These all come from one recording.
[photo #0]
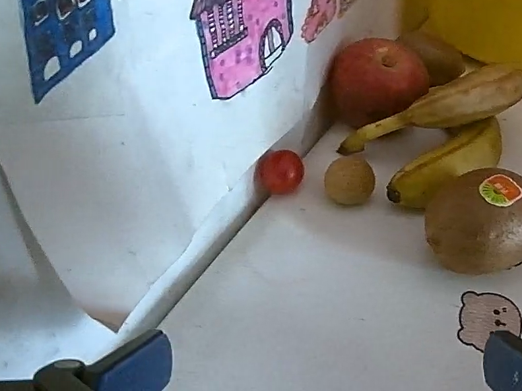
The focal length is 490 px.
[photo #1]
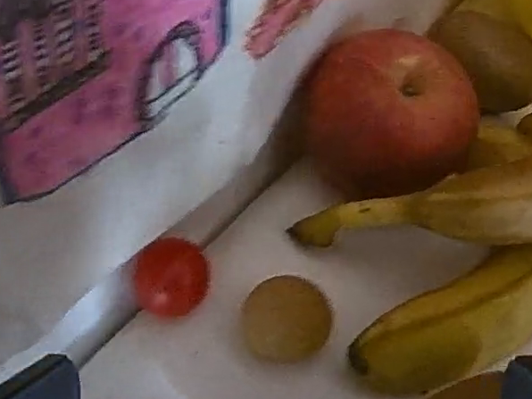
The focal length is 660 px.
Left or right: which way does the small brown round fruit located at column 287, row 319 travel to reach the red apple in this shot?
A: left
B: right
B

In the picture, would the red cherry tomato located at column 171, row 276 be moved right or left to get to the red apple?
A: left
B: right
B

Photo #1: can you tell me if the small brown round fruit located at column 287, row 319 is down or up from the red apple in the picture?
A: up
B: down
B

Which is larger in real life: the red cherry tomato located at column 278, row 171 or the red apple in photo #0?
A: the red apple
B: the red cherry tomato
A

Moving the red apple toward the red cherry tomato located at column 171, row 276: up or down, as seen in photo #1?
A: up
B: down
B

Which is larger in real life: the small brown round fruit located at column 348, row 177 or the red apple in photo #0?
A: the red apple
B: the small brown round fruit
A

